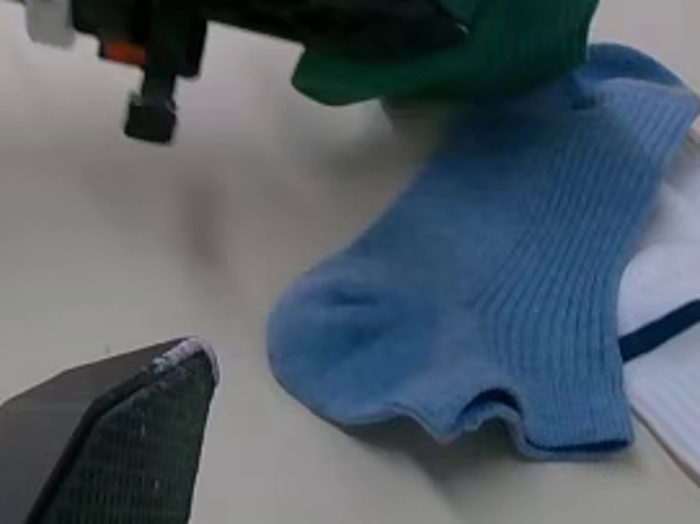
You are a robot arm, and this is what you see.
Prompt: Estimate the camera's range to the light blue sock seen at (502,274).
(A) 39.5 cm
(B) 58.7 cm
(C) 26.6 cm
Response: C

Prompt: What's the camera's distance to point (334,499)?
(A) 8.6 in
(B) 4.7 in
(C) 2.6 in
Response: A

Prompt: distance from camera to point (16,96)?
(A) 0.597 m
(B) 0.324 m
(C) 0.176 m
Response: B

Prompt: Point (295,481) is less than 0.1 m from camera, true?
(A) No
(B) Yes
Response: A

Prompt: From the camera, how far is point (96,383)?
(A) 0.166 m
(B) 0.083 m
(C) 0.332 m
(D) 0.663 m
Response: B

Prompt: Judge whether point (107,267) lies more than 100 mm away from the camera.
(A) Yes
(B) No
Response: A

